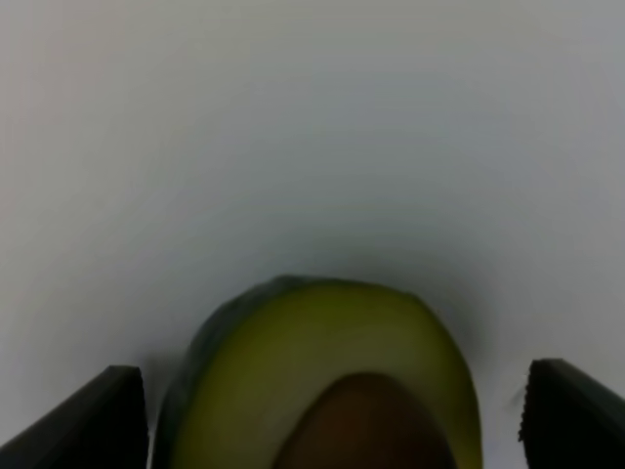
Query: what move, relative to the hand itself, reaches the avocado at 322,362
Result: Left by 3 millimetres; up by 18 millimetres; back by 19 millimetres
